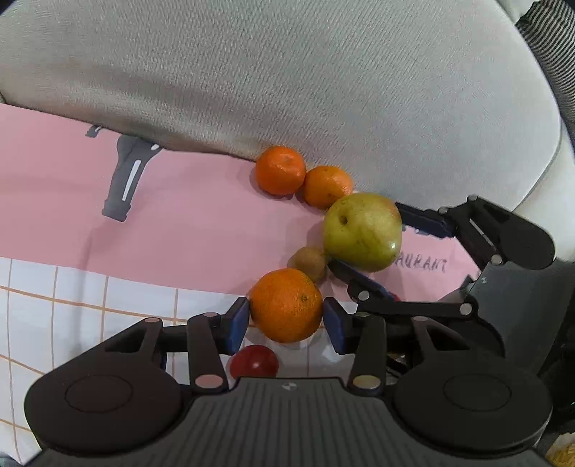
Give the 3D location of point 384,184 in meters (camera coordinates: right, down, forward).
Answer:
(0.102, -0.059, 0.273)

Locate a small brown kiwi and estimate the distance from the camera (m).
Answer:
[309, 262], 0.188 m

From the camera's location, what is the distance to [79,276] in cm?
11.8

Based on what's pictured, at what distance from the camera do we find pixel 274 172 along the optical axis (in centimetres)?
20.8

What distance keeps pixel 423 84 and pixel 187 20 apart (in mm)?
194

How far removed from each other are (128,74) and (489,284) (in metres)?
0.286

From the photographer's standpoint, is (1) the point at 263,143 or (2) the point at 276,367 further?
(1) the point at 263,143

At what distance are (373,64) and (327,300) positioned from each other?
0.580 feet

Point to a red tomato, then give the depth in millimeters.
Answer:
[254,361], 148 millimeters

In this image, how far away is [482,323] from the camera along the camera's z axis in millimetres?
117

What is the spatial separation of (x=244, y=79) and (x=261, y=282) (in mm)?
145

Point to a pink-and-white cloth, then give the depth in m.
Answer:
[179, 229], 0.172 m

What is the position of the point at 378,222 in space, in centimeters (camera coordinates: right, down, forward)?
(6.1, -1.2, 17.7)

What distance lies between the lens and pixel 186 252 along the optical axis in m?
0.170

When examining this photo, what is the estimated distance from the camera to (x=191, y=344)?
3.04 inches

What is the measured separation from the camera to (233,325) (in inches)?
4.10

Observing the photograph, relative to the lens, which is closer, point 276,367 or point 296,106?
point 276,367

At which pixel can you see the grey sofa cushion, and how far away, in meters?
(323,78), 0.177 meters

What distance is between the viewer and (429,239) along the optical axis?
29.7 centimetres

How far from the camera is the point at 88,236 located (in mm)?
130

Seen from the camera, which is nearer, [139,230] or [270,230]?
[139,230]
